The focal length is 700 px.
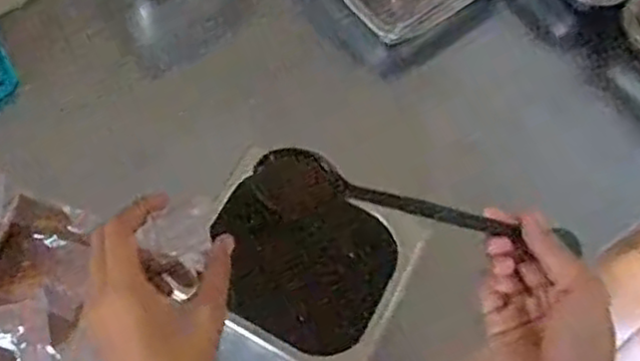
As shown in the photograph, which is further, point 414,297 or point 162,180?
point 162,180

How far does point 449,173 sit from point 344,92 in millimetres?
155

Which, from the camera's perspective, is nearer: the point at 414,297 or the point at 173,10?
the point at 414,297

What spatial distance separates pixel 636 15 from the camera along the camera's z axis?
80.3 cm

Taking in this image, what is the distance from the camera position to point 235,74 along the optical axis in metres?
0.867

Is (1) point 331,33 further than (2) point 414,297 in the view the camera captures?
Yes

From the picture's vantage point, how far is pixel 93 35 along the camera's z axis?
0.790 meters

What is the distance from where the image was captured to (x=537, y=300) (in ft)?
1.618

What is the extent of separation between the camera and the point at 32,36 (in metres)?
0.749

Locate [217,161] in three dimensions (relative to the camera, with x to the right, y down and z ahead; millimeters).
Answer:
(-133, -25, 889)

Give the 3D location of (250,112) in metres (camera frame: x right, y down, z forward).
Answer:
(-0.090, -0.086, 0.881)

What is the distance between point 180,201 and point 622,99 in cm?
53.5

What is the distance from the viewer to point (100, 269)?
41.0 cm

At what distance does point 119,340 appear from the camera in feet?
1.310

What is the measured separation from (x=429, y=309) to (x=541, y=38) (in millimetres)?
388

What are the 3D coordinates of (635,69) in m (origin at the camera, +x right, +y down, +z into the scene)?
(0.346, -0.127, 0.873)

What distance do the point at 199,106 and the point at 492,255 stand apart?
19.34 inches

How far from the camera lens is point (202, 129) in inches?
34.52

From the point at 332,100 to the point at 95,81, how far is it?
11.47 inches

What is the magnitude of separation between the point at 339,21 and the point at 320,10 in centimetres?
2.6

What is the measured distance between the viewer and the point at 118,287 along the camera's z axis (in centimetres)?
40.3
